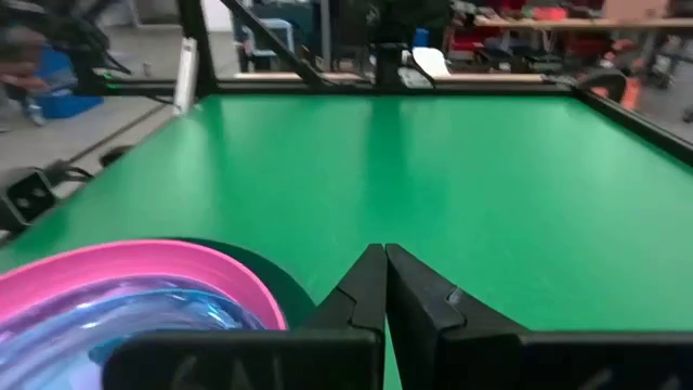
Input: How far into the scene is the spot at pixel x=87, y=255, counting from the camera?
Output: The spot at pixel x=87, y=255 is at a depth of 22.7 centimetres.
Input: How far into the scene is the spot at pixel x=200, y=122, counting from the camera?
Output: The spot at pixel x=200, y=122 is at a depth of 56.4 centimetres.
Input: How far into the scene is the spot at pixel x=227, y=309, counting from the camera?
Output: The spot at pixel x=227, y=309 is at a depth of 20.4 centimetres.
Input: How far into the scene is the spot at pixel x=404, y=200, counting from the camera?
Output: The spot at pixel x=404, y=200 is at a depth of 36.7 centimetres.
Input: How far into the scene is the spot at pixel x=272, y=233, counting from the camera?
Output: The spot at pixel x=272, y=233 is at a depth of 32.1 centimetres.
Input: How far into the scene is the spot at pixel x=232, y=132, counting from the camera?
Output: The spot at pixel x=232, y=132 is at a depth of 52.7 centimetres.
